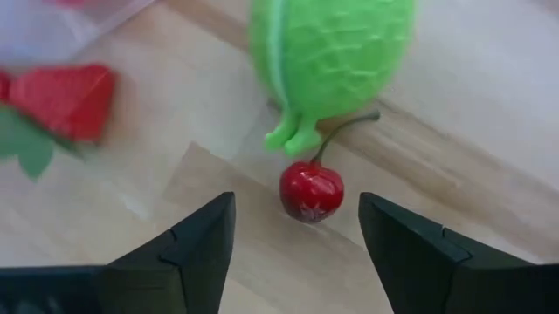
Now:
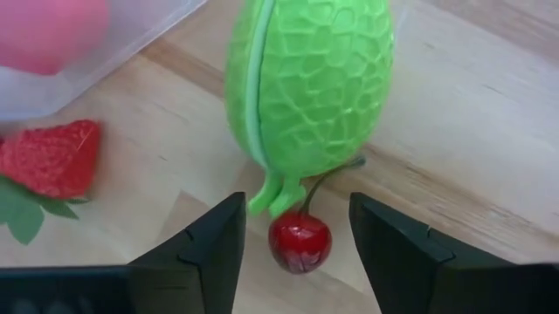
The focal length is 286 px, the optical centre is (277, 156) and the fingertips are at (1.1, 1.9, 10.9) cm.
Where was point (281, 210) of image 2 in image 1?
[297, 150]
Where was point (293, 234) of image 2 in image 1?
[305, 179]
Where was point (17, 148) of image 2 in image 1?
[30, 84]
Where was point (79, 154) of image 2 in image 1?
[91, 95]
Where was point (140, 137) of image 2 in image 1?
[154, 87]
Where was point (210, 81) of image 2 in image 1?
[231, 32]
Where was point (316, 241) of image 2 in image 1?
[328, 192]
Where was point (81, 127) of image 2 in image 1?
[94, 70]
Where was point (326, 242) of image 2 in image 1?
[337, 195]
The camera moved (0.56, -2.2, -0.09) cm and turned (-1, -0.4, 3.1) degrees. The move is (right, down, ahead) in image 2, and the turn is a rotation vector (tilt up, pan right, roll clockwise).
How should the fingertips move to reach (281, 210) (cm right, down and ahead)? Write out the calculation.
In image 1: (297, 150)
Lens distortion: small
Without the rotation = (297, 150) rotated by (1, 0.4, -3.1) degrees = (299, 144)
Disparity in y = 144 - 210 = -66 px
Pixels from centre = 144 - 156 = -12 px
Depth = (focal length * move down - pixels from centre * move ahead) / disparity = (286 * (-2.2) - (-12) * (-0.09)) / (-66) = (-629.2 - 1.08) / (-66) = -630.28 / (-66) = 9.5 cm
Right of the camera = (x - centre x) * depth / focal length = (281 - 277) * 9.5 / 286 = 0.1 cm
Down from the camera = (y - centre y) * depth / focal length = (210 - 156) * 9.5 / 286 = 1.8 cm
From the fingertips = (right, down, depth) - fingertips = (0.1, 1.8, 9.5) - (1.1, 1.9, 10.9) = (-1.0, -0.1, -1.4) cm
Between the fingers? yes
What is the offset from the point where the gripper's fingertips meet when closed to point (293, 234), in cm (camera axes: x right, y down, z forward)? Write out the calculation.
In image 1: (305, 179)
Lens distortion: small
Without the rotation = (305, 179) rotated by (1, 0.4, -3.1) degrees = (308, 172)
Disparity in y = 172 - 234 = -62 px
Pixels from centre = 172 - 156 = 16 px
Depth = (focal length * move down - pixels from centre * move ahead) / disparity = (286 * (-2.2) - 16 * (-0.09)) / (-62) = (-629.2 - (-1.44)) / (-62) = -627.76 / (-62) = 10.1 cm
Right of the camera = (x - centre x) * depth / focal length = (293 - 277) * 10.1 / 286 = 0.6 cm
Down from the camera = (y - centre y) * depth / focal length = (234 - 156) * 10.1 / 286 = 2.8 cm
From the fingertips = (right, down, depth) - fingertips = (0.6, 2.8, 10.1) - (1.1, 1.9, 10.9) = (-0.5, 0.9, -0.8) cm
Between the fingers? yes
